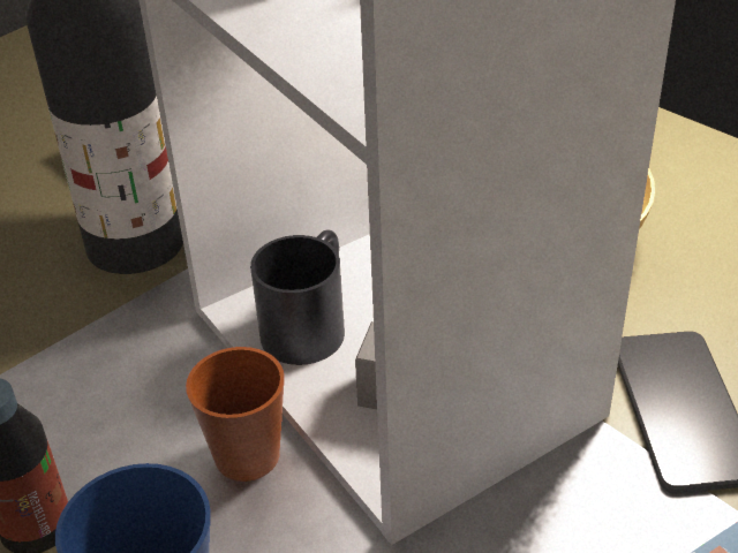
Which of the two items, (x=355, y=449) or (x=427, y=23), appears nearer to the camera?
(x=427, y=23)

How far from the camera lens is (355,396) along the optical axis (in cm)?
85.5

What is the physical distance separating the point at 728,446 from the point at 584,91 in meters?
0.329

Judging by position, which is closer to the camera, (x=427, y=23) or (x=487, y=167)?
(x=427, y=23)

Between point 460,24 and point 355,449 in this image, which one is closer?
point 460,24

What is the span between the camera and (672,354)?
2.892ft

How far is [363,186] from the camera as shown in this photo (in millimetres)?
966

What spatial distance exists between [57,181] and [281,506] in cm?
46.6

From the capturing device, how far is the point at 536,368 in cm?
74.8

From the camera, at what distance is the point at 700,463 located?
2.616 feet

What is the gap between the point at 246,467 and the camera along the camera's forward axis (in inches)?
31.41

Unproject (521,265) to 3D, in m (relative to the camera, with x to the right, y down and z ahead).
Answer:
(0.092, -0.007, 0.674)

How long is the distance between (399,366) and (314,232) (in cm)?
32.4

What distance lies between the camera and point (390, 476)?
71.7 cm

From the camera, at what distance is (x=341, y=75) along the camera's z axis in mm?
616

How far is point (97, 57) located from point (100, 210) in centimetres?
14.6

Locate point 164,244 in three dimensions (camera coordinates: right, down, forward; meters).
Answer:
(-0.179, -0.028, 0.989)

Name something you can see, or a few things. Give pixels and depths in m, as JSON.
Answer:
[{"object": "cup", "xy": [239, 392], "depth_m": 0.822}, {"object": "mug", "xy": [301, 312], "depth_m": 0.847}, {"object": "phone", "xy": [686, 414], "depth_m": 0.833}, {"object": "bottle", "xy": [13, 467], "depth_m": 0.714}]
